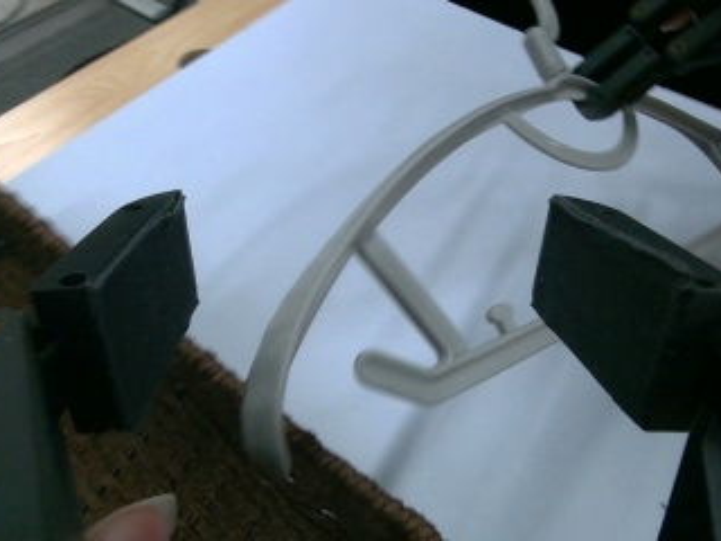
how much further back is the spot at pixel (444, 80) compared to the spot at pixel (478, 494)
1: 21.4 centimeters 2: 37.1 centimeters 3: 12.4 centimeters 4: 64.1 centimeters
1: 21.4 centimeters
Which lies at a shorter distance from the camera: the spot at pixel (609, 61) or the spot at pixel (481, 418)?
1: the spot at pixel (609, 61) 2: the spot at pixel (481, 418)
1: the spot at pixel (609, 61)
If I'm looking through this camera, how far away is the spot at pixel (494, 321)?
1: 18.6 centimeters 2: 64.0 centimeters 3: 10.0 centimeters 4: 34.5 centimeters
4: 34.5 centimeters
